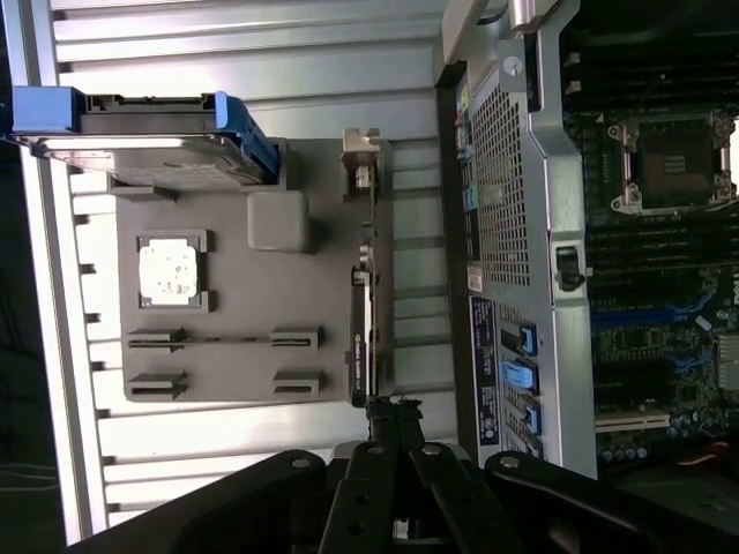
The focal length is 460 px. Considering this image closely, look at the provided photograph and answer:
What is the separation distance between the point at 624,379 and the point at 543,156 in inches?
9.47

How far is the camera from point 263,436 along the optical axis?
37.6 centimetres

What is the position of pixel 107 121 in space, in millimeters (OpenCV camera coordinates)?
(-120, -74, 208)

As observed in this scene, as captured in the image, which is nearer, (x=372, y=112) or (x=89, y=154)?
(x=89, y=154)

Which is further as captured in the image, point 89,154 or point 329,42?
point 329,42

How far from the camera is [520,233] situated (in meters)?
0.236

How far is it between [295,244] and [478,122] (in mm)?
154

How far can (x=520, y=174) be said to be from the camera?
228mm

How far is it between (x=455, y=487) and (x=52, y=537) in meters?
1.615

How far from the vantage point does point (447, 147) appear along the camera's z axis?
0.346 metres

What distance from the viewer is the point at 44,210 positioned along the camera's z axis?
14.24 inches

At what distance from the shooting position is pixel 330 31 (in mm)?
357

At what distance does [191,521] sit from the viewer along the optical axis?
0.259ft

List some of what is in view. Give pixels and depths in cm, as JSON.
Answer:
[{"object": "silver bracket", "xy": [360, 150], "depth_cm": 24.1}]

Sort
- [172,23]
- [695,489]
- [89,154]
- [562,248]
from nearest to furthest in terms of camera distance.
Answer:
[562,248]
[89,154]
[695,489]
[172,23]

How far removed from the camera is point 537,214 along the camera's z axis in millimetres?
211

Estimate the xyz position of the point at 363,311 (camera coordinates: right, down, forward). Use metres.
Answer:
(-0.003, 0.018, 0.289)

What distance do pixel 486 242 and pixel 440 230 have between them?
0.074 meters
